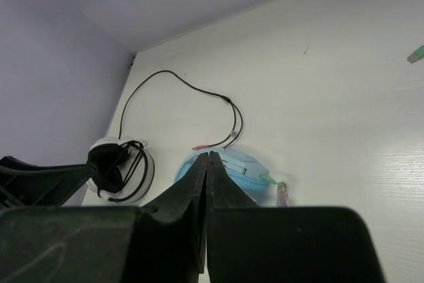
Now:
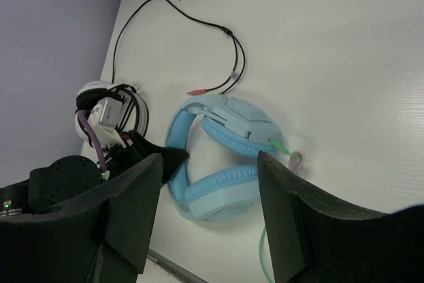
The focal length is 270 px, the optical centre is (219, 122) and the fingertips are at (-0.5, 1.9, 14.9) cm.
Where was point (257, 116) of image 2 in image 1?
[250, 159]
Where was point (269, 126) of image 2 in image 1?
[259, 166]
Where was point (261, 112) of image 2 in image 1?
[254, 158]
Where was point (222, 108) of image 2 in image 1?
[223, 153]
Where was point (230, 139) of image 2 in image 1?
[230, 175]
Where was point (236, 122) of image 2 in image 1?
[234, 162]
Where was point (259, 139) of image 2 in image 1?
[253, 175]
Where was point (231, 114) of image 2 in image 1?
[230, 157]
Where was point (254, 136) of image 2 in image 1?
[249, 172]
